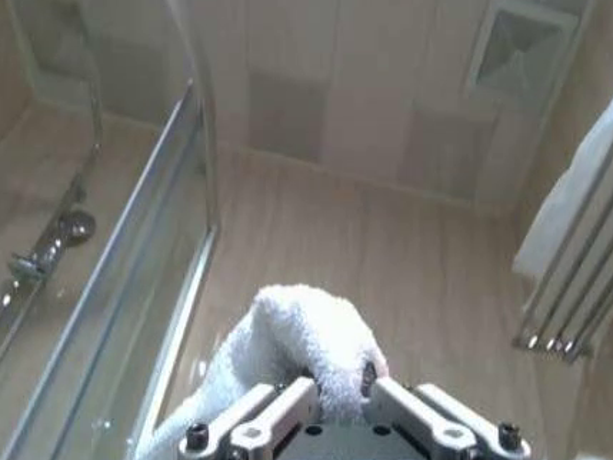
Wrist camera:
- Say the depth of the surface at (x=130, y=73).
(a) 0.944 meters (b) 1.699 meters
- (b) 1.699 meters
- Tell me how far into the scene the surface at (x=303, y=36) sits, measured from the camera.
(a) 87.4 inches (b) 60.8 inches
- (b) 60.8 inches
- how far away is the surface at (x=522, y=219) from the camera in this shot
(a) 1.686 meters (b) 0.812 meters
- (a) 1.686 meters
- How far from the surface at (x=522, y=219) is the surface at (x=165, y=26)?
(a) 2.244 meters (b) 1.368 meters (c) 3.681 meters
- (b) 1.368 meters
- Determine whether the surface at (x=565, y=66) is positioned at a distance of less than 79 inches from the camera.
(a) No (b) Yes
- (b) Yes
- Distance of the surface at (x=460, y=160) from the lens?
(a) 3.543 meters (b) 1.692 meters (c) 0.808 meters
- (b) 1.692 meters
